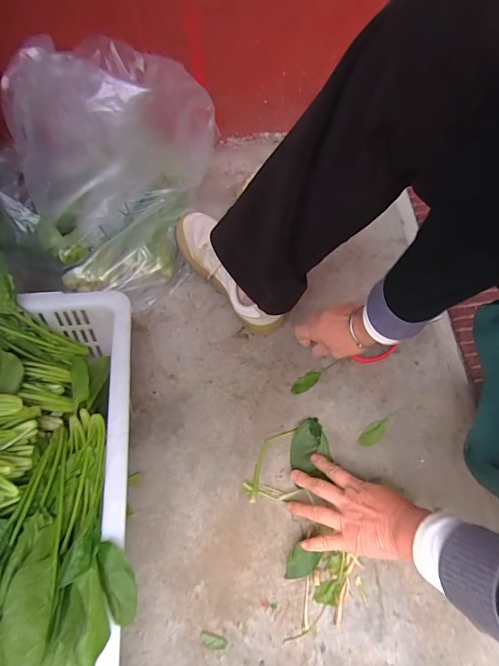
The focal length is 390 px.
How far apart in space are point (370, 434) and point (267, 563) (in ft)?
0.745

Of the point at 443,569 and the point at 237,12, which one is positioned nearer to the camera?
the point at 443,569

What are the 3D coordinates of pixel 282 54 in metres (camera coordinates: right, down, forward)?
(0.066, -0.560, 0.792)

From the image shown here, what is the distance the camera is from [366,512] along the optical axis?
451 mm

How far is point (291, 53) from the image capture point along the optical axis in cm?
80.2

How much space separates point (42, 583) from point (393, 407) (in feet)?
1.612

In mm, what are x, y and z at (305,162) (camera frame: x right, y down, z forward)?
(58, -178, 412)

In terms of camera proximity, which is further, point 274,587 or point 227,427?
point 227,427

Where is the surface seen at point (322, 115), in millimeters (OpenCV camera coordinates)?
(73, -214, 389)

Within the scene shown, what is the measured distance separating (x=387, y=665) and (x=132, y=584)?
31.2 centimetres

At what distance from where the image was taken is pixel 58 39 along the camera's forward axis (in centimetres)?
88.6

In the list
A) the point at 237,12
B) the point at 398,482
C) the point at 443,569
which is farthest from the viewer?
the point at 237,12

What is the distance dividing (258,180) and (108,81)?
0.232 metres

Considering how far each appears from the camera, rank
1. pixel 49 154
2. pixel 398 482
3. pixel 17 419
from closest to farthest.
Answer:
pixel 17 419 → pixel 398 482 → pixel 49 154

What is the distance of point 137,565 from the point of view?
49.1 cm

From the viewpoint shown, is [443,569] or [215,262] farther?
[215,262]

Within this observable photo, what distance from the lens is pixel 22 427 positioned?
45.3cm

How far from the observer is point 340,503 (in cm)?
47.5

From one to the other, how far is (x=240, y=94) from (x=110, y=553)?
34.43 inches

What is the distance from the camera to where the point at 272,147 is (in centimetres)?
93.5

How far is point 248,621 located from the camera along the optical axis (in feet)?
1.531

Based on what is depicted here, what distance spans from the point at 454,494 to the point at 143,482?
428mm

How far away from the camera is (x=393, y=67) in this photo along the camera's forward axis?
0.338 metres
